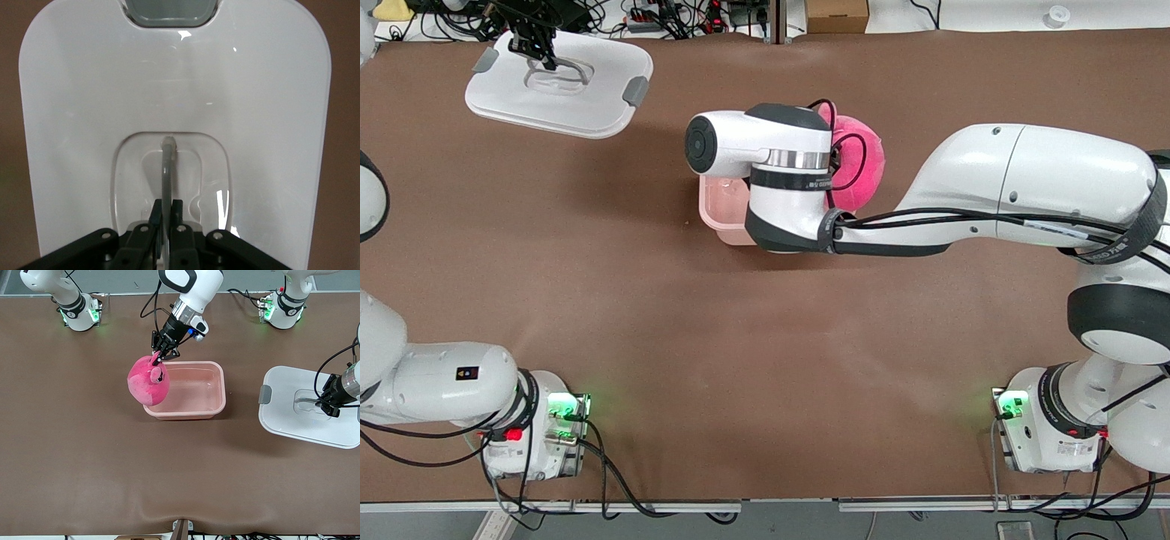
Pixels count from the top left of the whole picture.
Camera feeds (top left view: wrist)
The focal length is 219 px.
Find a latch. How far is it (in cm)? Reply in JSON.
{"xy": [168, 15], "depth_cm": 15.2}
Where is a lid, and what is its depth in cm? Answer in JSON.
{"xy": [83, 112], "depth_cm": 17.0}
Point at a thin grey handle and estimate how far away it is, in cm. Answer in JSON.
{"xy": [166, 168], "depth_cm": 16.1}
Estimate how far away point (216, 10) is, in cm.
14.8
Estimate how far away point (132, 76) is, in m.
0.161
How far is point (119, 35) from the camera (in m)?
0.155
